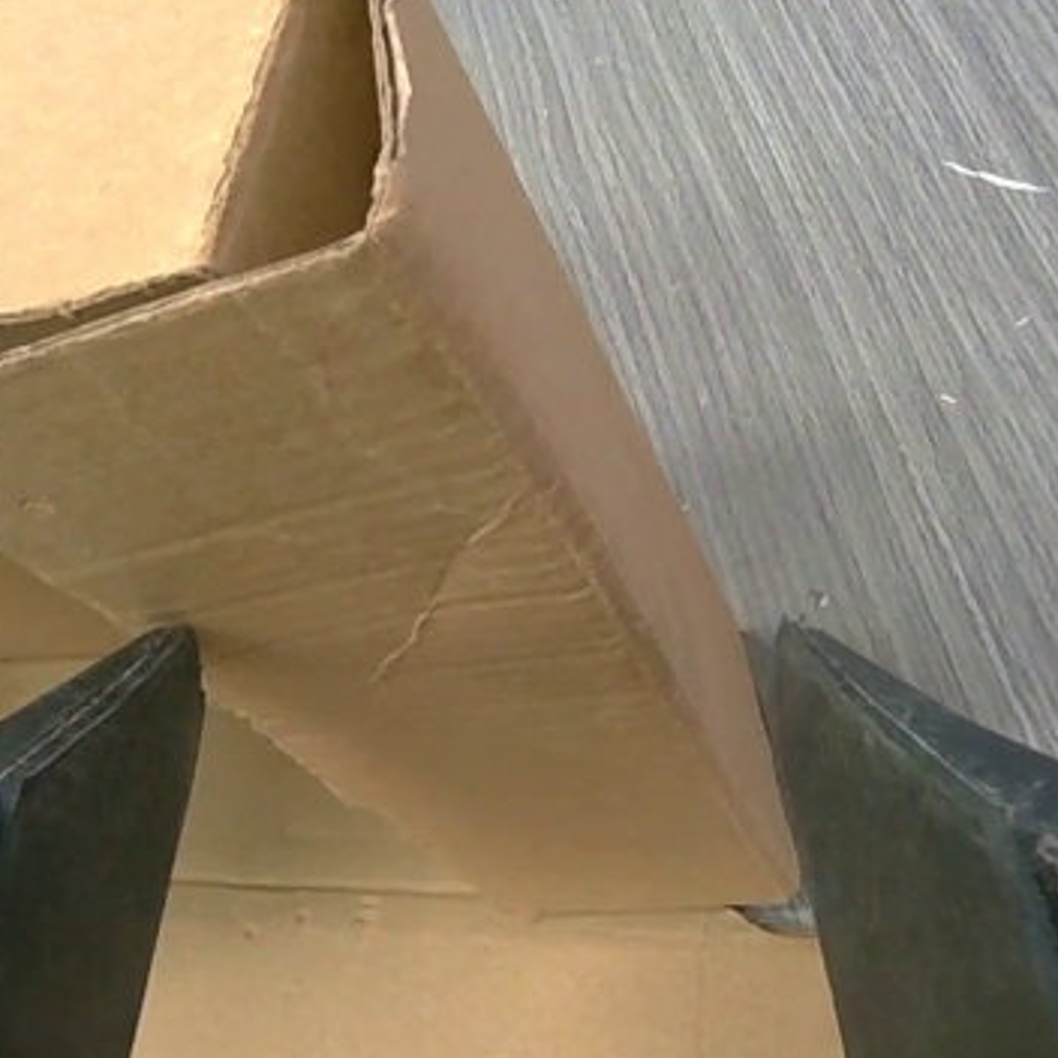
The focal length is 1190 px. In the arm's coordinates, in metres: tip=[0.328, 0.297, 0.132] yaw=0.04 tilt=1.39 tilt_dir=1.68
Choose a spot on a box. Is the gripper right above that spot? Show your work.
Box: at (365, 1038)
Where the gripper would land: (474, 644)
Offset right in the image ≈ -0.074 m
Offset up in the image ≈ -0.034 m
Image right, in the arm's axes = (cos(yaw), sin(yaw)) = (cos(0.04), sin(0.04)) = (0.999, 0.040)
Image up, in the arm's axes = (-sin(yaw), cos(yaw)) = (-0.040, 0.999)
Move = offset right × image right + offset up × image up = -0.074 × (0.999, 0.040) + (-0.034) × (-0.040, 0.999) = (-0.073, -0.037) m
New position = tip + move = (0.328, 0.297) + (-0.073, -0.037) = (0.255, 0.260) m
Distance to move = √((-0.073)² + (-0.037)²) = 0.082 m
Lined up (within 0.02 m)? 0.082 ≥ 0.02, so no
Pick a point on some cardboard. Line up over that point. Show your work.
Cardboard: at (151, 262)
Where the gripper would land: (474, 644)
Offset right in the image ≈ -0.005 m
Offset up in the image ≈ 0.010 m
Image right, in the arm's axes = (cos(yaw), sin(yaw)) = (cos(0.04), sin(0.04)) = (0.999, 0.040)
Image up, in the arm's axes = (-sin(yaw), cos(yaw)) = (-0.040, 0.999)
Move = offset right × image right + offset up × image up = -0.005 × (0.999, 0.040) + 0.010 × (-0.040, 0.999) = (-0.005, 0.010) m
New position = tip + move = (0.328, 0.297) + (-0.005, 0.010) = (0.323, 0.307) m
Distance to move = √((-0.005)² + 0.010²) = 0.011 m
Already lined up (within 0.02 m)? 0.011 < 0.02, so yes
